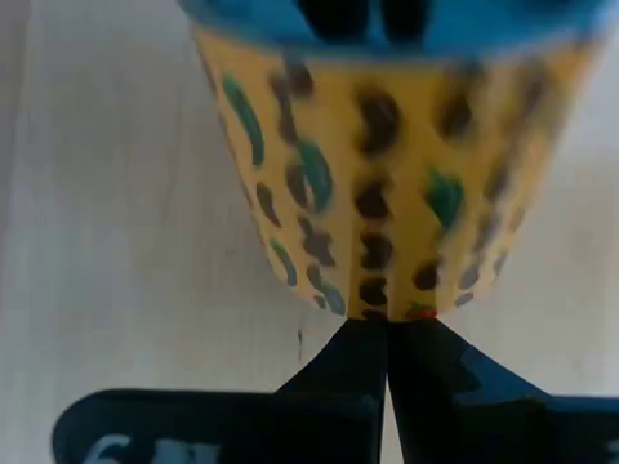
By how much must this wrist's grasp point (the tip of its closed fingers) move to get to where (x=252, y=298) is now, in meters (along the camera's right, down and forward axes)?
(-0.035, -0.002, 0.009)

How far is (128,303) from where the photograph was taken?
0.11m

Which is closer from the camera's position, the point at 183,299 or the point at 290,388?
the point at 290,388

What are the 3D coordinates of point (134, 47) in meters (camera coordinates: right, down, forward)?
(-0.045, -0.048, 0.112)

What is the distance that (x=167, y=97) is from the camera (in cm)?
11.3

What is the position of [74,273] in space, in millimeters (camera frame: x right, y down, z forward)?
(-58, 10, 107)

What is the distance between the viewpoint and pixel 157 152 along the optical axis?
0.369ft

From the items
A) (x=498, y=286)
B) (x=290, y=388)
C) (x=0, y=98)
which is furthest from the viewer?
(x=498, y=286)

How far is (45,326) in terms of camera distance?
10.6cm

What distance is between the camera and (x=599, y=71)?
146 mm

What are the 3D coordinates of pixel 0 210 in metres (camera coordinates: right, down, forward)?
(-0.073, -0.005, 0.105)

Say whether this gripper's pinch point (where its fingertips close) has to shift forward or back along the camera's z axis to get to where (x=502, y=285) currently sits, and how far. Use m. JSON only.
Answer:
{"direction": "forward", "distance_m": 0.026}

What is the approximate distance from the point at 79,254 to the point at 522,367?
0.14 m

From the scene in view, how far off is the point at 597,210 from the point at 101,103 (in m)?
0.16

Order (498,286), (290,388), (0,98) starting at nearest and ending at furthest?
(290,388) < (0,98) < (498,286)

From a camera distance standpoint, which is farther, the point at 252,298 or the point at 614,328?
the point at 614,328

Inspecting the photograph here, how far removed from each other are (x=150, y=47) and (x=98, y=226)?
0.160 feet

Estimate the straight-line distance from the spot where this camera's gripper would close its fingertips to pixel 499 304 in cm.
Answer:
5.2

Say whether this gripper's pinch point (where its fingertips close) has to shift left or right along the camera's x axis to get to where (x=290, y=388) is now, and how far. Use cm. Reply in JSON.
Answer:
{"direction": "left", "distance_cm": 2.1}

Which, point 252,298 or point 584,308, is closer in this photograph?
point 252,298

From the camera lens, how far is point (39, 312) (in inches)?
4.16

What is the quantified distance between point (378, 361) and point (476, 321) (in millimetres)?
78

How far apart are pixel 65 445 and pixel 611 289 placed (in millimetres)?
171

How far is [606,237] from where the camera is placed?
0.476 feet

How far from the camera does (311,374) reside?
0.207 feet

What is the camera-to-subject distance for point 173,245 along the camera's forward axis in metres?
0.11
